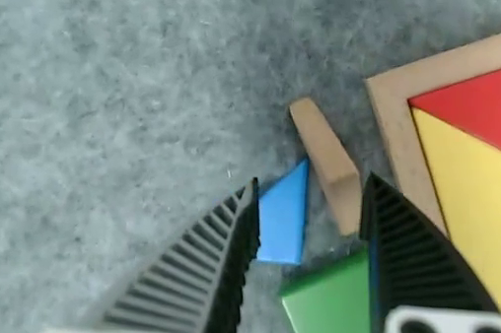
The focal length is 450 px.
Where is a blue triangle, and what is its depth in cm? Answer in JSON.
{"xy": [284, 215], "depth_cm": 13.5}
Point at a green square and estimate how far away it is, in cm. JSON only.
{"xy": [334, 313], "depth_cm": 13.8}
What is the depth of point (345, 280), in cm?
13.6
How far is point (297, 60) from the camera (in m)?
0.14
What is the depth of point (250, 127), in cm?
13.9
